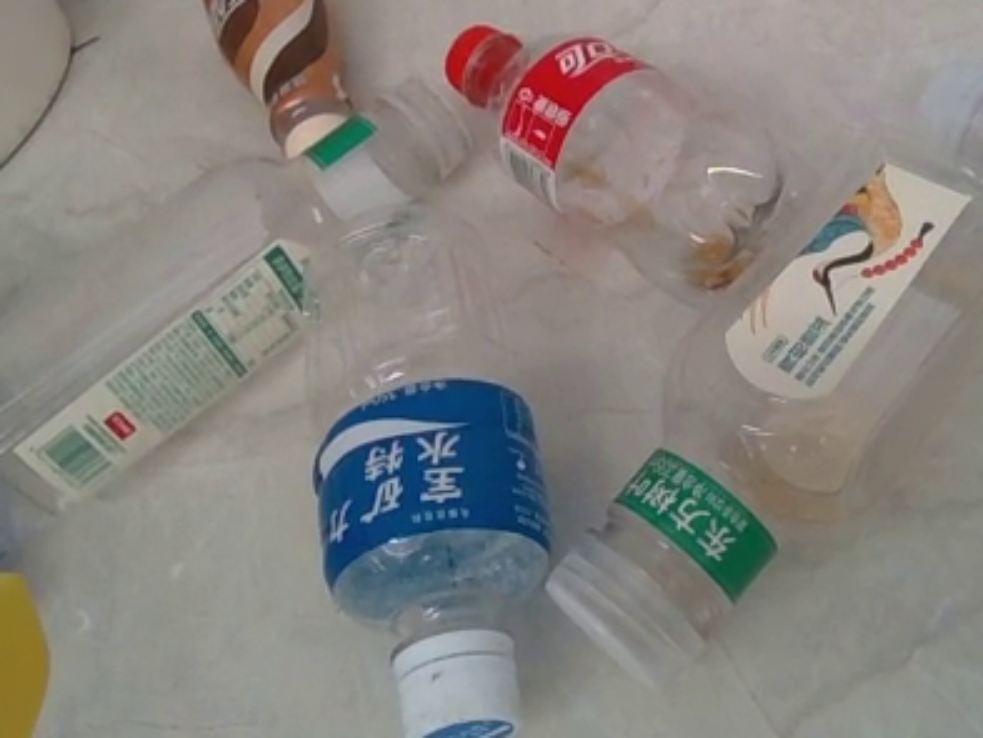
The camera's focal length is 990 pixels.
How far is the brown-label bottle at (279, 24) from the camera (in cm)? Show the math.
True size ≈ 4.9 cm
Edges: (222, 47), (324, 6)
Apparent size = √((324 - 222)² + (47 - 6)²) = 110 px
Depth = focal length × true size / apparent size = 990 × 4.9 / 110 = 44.1 cm
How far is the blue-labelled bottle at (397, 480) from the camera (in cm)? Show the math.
True size ≈ 6.2 cm
Edges: (317, 491), (538, 462)
Apparent size = √((538 - 317)² + (491 - 462)²) = 223 px
Depth = focal length × true size / apparent size = 990 × 6.2 / 223 = 27.5 cm
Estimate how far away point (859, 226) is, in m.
0.263
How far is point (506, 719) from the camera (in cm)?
23.8
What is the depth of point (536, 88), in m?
0.338
